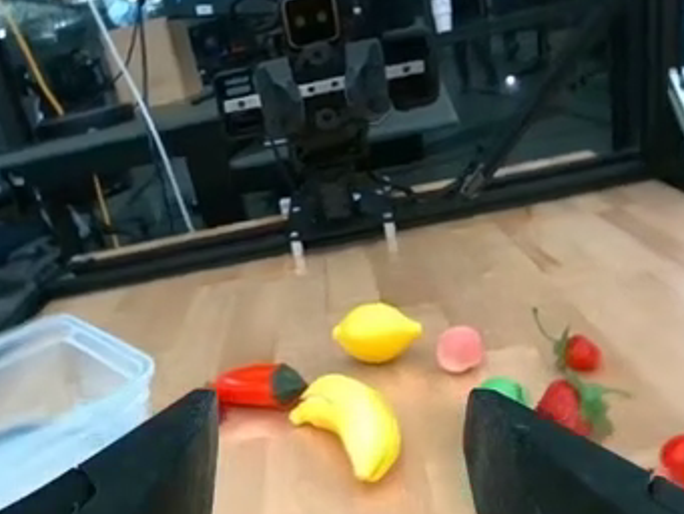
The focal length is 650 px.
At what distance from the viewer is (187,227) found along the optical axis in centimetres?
108.2

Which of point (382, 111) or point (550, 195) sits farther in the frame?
point (550, 195)

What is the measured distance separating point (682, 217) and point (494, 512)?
2.052 ft

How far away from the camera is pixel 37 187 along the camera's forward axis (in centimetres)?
110.5

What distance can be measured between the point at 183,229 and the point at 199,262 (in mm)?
340

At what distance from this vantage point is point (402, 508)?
329mm

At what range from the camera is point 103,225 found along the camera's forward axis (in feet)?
8.04

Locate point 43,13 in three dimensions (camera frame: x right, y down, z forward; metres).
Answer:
(-1.184, -0.962, 2.538)

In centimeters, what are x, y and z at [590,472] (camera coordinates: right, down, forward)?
(2.8, 2.5, 7.5)

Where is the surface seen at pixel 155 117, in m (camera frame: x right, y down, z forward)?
(-0.323, -0.239, 1.115)

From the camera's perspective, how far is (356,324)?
0.47 meters

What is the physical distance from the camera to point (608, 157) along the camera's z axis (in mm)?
787

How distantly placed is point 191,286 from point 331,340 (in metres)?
0.25

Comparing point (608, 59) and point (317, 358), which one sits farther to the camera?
point (608, 59)

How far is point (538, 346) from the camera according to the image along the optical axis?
46.1cm

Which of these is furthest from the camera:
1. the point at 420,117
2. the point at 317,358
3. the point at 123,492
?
the point at 420,117

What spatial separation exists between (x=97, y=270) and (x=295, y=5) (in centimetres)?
41.7

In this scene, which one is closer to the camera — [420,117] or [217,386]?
[217,386]

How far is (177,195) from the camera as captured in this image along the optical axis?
1.07 metres

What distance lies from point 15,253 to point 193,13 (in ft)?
7.98

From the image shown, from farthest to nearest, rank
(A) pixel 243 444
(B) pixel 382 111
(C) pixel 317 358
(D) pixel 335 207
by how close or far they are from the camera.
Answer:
(D) pixel 335 207 → (B) pixel 382 111 → (C) pixel 317 358 → (A) pixel 243 444

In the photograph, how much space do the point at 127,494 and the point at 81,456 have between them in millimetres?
310

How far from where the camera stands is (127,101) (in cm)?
114.1
